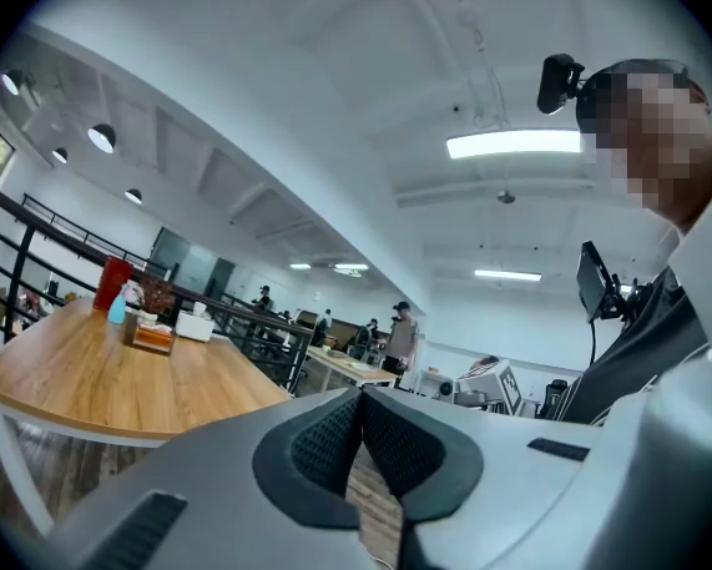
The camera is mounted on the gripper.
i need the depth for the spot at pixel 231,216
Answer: 521.2cm
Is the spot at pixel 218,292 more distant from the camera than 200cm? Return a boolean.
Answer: true
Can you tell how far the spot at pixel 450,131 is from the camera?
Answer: 182.5cm
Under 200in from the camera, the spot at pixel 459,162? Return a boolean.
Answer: true
